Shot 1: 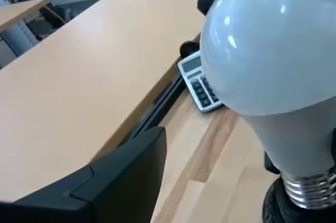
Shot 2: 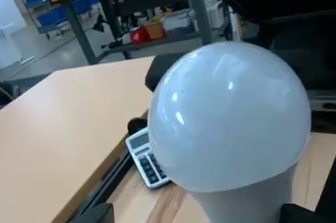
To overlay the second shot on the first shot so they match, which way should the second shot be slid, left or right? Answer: right
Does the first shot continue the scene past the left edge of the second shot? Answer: yes
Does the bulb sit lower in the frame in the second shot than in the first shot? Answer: yes
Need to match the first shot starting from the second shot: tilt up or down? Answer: down
